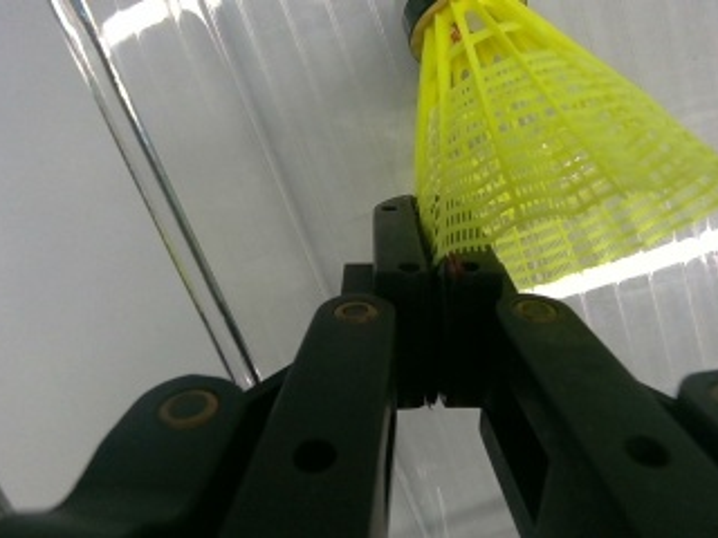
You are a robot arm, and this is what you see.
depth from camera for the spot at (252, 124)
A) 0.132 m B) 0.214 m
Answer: A) 0.132 m
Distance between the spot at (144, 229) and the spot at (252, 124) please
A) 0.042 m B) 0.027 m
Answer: A) 0.042 m
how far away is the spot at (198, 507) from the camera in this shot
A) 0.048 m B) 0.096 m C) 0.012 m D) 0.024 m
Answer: A) 0.048 m
